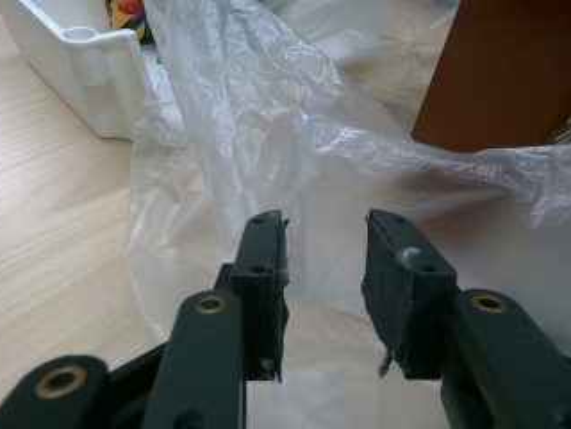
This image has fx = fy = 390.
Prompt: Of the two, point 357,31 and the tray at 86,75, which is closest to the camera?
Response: the tray at 86,75

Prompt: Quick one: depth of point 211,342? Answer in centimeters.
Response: 6.1 centimeters

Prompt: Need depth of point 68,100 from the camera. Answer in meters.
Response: 0.274 meters

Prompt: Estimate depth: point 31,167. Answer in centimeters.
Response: 24.7 centimeters

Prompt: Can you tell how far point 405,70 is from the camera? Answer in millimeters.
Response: 296 millimeters

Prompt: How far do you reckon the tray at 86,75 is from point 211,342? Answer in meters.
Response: 0.205 meters

